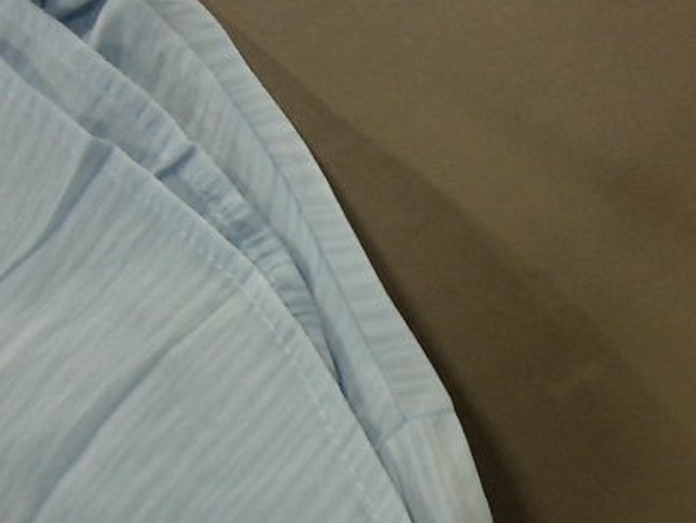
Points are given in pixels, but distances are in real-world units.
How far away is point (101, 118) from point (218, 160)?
0.118 feet

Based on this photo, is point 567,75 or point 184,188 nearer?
point 567,75

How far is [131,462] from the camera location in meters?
0.217

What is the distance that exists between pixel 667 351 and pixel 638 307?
0.012m

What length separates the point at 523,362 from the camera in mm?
187

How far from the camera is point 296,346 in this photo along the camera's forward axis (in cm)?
19.8

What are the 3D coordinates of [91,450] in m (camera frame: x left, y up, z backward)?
(0.071, -0.053, -0.223)

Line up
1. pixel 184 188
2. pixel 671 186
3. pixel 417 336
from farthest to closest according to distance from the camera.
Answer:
pixel 184 188 > pixel 417 336 > pixel 671 186

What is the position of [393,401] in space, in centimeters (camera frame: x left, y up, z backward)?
(-1.1, -3.3, -18.3)

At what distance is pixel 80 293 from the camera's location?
0.226 meters

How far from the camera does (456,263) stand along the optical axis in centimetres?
19.3

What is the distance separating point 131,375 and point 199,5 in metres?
0.103

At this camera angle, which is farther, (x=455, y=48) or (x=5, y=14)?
(x=5, y=14)

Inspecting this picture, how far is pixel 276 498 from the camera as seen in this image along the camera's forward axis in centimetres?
19.8

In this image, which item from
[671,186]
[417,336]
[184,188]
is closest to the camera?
[671,186]

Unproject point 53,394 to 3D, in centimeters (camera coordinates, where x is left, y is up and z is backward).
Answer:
(8.3, -3.8, -22.8)

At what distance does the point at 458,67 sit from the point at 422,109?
14 mm

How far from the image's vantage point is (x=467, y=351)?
192 millimetres

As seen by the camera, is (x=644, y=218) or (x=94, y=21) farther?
(x=94, y=21)

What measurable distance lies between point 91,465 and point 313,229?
93 mm

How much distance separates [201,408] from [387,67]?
0.101 meters

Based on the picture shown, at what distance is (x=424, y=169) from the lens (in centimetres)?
19.7

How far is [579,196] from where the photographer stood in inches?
7.22
